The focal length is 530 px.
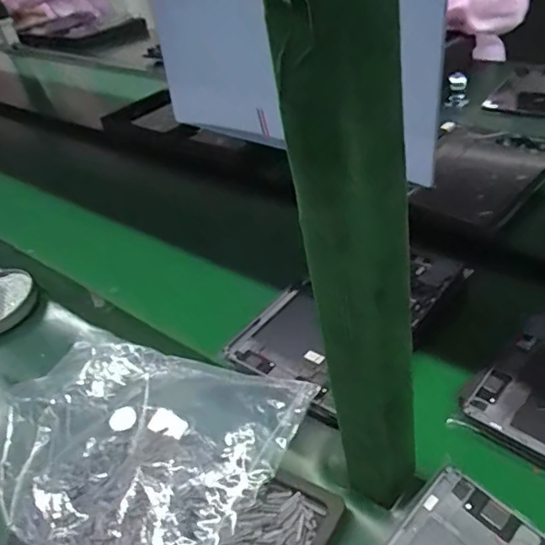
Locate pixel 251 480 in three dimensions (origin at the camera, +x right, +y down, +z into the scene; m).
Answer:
(-0.017, 0.175, 0.449)

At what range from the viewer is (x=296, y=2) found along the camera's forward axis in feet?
0.676

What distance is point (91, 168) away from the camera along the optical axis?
1.270m

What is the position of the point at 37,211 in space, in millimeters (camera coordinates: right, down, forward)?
(-505, -131, 1237)

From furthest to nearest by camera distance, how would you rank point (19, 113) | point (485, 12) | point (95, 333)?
point (19, 113)
point (485, 12)
point (95, 333)

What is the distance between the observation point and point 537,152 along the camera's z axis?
0.820 metres

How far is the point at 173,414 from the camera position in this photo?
1.734 ft

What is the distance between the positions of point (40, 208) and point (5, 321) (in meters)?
0.575

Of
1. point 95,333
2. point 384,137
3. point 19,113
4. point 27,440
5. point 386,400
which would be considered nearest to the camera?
point 384,137

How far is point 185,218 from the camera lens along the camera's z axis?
136.6 centimetres

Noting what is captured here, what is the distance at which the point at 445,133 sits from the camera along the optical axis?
885 mm

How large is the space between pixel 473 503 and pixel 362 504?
10.4cm

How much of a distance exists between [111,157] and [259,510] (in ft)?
3.186

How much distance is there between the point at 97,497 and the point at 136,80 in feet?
4.003

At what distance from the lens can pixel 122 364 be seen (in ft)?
2.014

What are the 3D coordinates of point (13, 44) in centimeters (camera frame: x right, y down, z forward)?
(-78.2, -69.8, 175.8)

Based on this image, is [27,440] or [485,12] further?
[485,12]

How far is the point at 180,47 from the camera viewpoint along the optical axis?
33.54 inches

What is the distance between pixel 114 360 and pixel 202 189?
2.344 feet

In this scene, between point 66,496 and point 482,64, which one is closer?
point 66,496

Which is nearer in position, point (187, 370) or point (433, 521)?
point (433, 521)

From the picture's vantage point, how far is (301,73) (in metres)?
0.225

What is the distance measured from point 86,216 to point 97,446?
0.697 metres
